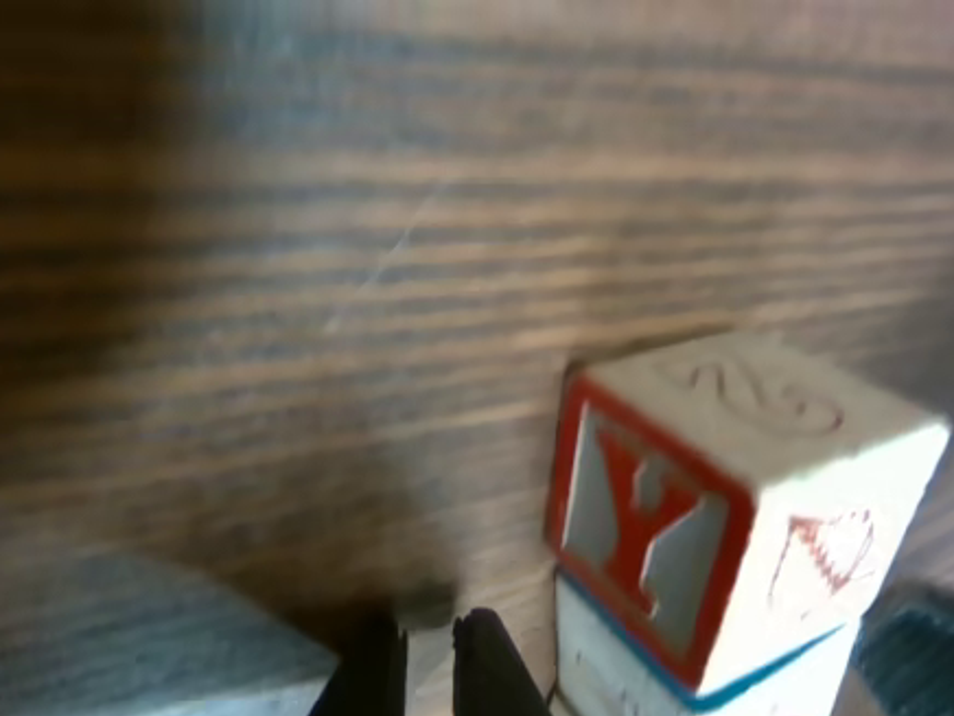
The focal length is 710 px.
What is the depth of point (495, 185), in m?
0.07
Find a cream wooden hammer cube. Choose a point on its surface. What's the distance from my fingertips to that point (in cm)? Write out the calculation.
Where the fingertips would meet: pixel (411, 648), depth ≈ 9.5 cm
Cream wooden hammer cube: pixel (745, 467), depth ≈ 7.1 cm
Forward = object depth - fingertip depth = 7.1 - 9.5 = -2.4 cm
Right of the fingertips ≈ 3.4 cm
Down from the fingertips ≈ -2.7 cm
Distance = sqrt(forward^2 + right^2 + down^2) = sqrt((-2.4)^2 + 3.4^2 + (-2.7)^2) = 5.0 cm
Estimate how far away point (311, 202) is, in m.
0.06
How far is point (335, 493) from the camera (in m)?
0.08
